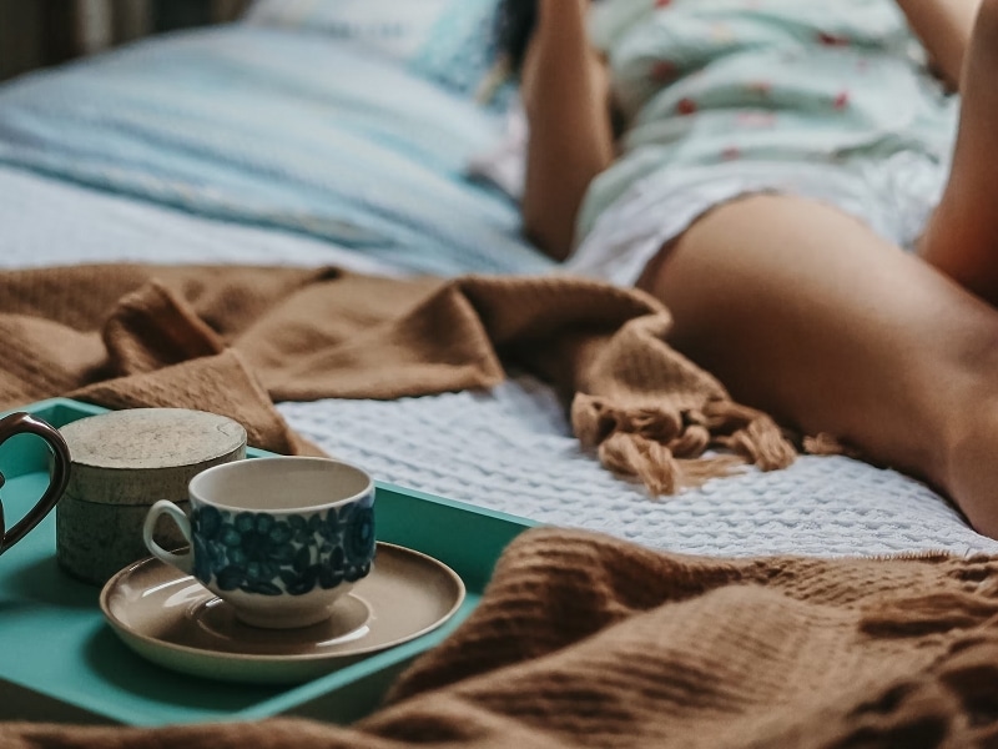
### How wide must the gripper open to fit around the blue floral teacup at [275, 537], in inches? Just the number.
2.8

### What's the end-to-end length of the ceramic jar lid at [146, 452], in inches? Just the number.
3.2

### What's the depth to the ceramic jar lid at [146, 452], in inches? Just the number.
39.5

